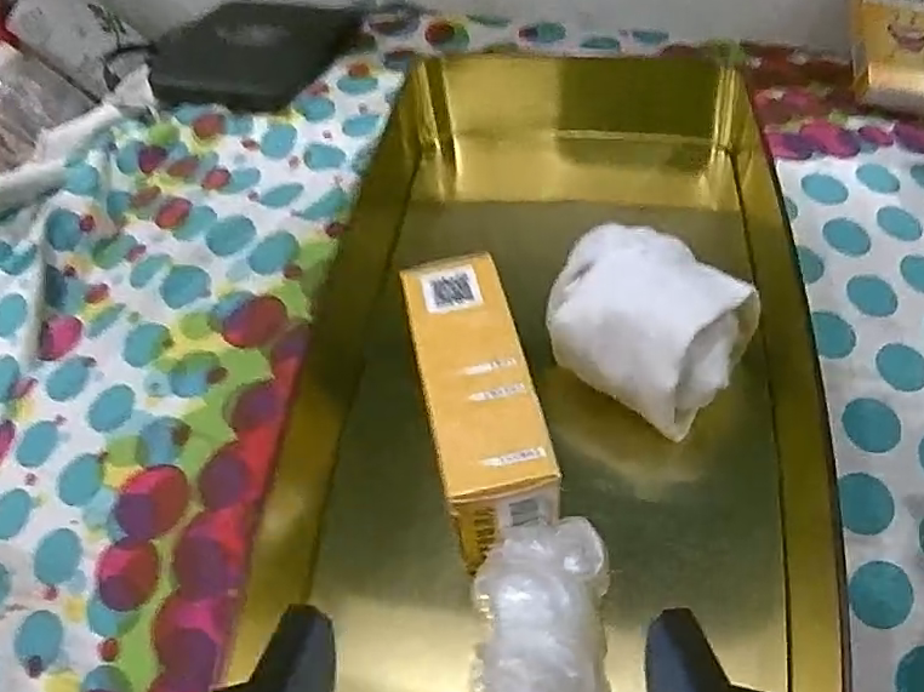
Input: Would the robot find the box located at (489, 430) too wide for its fingers, which open to 70 mm?
Output: No.
Input: Is the box located at (489, 430) down or up from the gold tray located at (502, 156) as it appears in the image?
Output: Down.
Input: does moving the gold tray located at (502, 156) to the box located at (489, 430) mean bringing it closer to the camera or farther from the camera?
Output: Closer.
